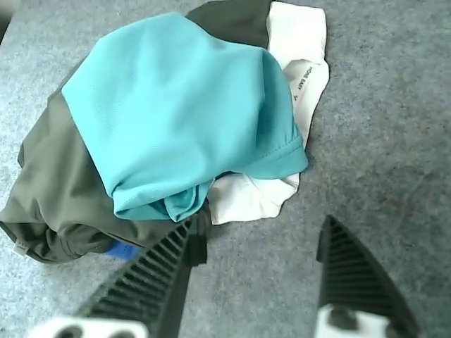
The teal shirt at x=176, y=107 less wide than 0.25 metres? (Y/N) Y
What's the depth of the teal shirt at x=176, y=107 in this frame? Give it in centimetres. The depth is 21.4 centimetres.
